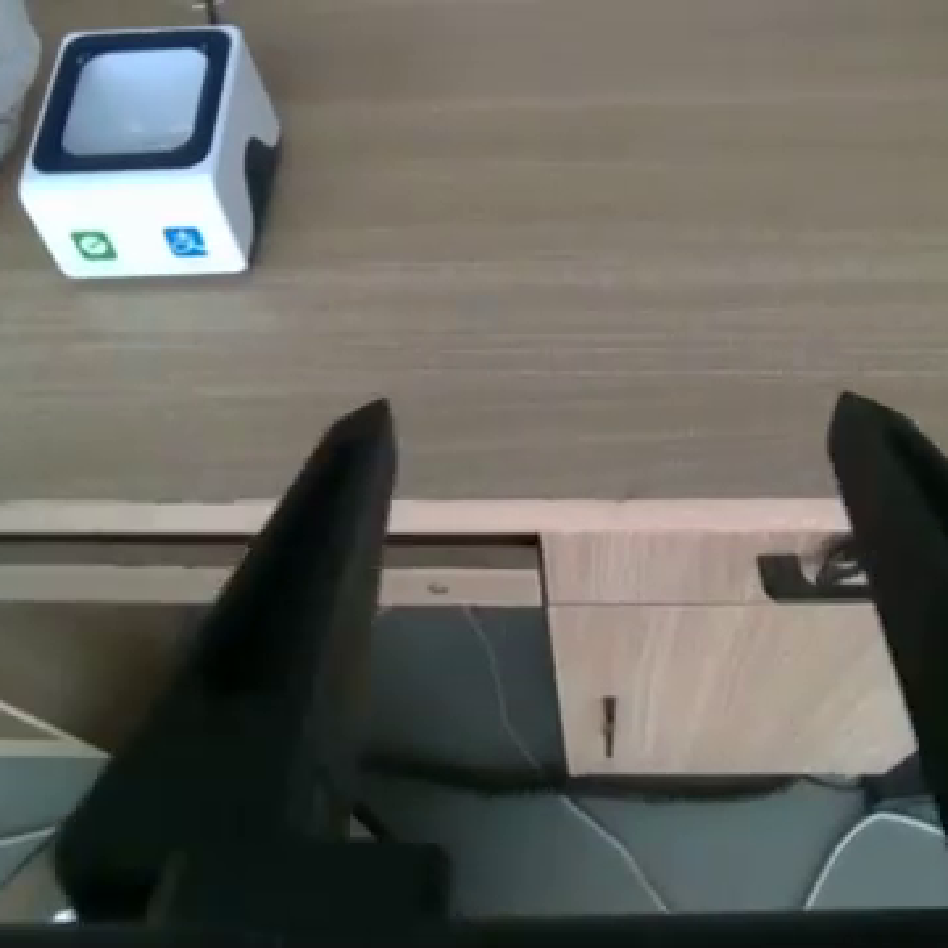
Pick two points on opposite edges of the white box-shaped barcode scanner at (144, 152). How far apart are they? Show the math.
Real size ≈ 12.0 cm
Edges: (28, 157), (278, 147)
Size in pixels = √((278 − 28)² + (157 − 147)²) = 250 px
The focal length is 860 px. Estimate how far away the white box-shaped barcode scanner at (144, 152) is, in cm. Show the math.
Distance from the camera = focal length × real size ÷ size in pixels = 860 × 12.0 ÷ 250 = 41.3 cm
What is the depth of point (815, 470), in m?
0.38
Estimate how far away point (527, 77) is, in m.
0.53
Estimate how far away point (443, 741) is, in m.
0.98
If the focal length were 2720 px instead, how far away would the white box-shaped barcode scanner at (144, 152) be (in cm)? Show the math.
Distance from the camera = focal length × real size ÷ size in pixels = 2720 × 12.0 ÷ 250 = 130.6 cm
